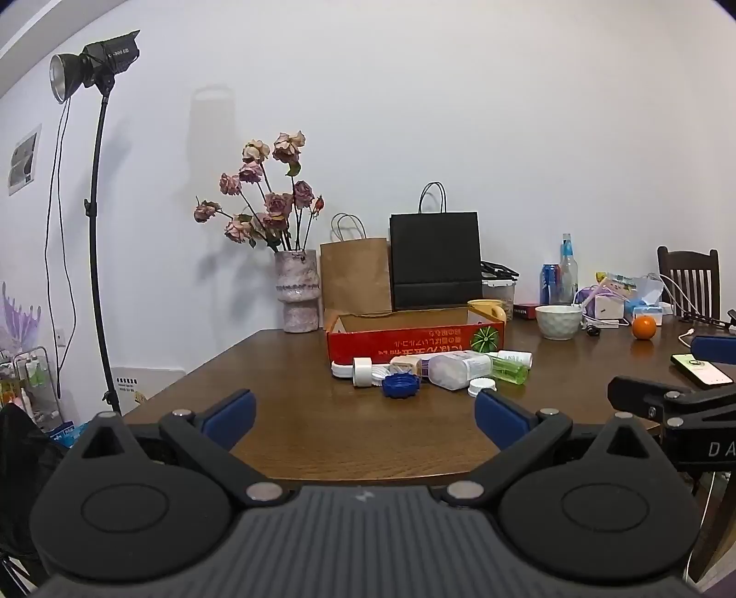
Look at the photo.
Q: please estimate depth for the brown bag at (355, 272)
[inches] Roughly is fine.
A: It's about 40in away.
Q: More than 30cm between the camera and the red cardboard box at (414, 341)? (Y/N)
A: Y
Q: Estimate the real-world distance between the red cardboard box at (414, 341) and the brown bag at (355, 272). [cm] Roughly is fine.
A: About 45cm apart.
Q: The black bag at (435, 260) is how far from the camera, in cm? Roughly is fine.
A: It's about 95cm away.
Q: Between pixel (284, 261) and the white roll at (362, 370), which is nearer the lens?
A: That's the white roll at (362, 370).
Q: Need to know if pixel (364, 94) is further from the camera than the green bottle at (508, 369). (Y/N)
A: Y
